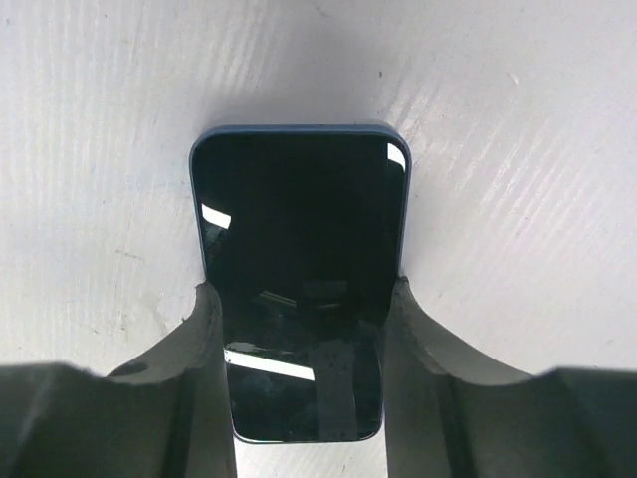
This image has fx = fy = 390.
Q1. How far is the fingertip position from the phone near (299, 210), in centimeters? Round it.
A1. 4

